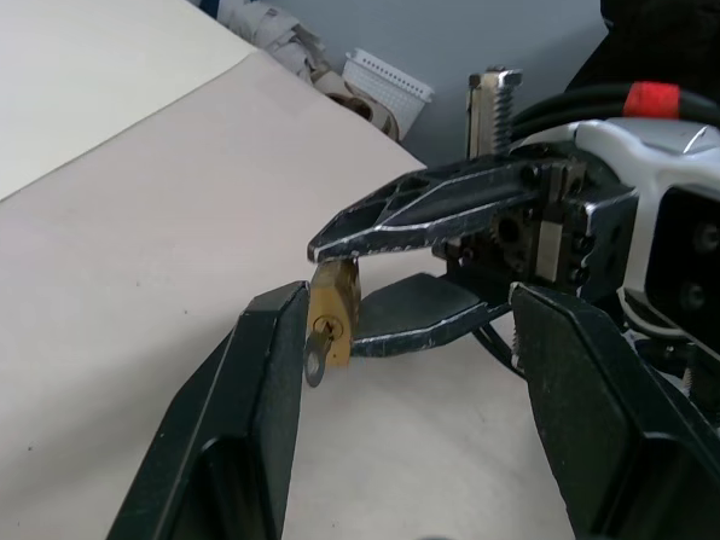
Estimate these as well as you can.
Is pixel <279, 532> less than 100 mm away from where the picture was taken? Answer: yes
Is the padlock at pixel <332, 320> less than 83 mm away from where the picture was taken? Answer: no
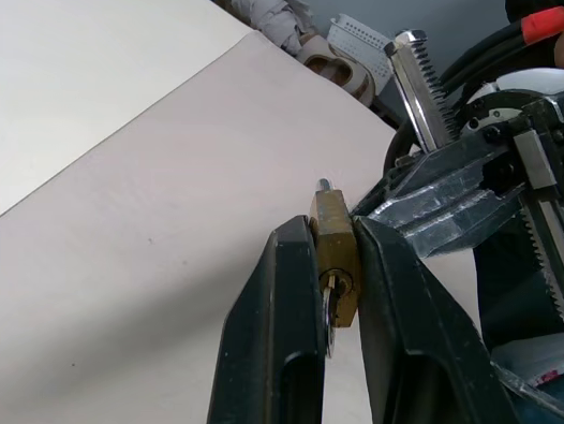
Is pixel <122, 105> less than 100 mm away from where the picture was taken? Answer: no
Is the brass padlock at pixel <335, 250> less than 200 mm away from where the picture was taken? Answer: yes
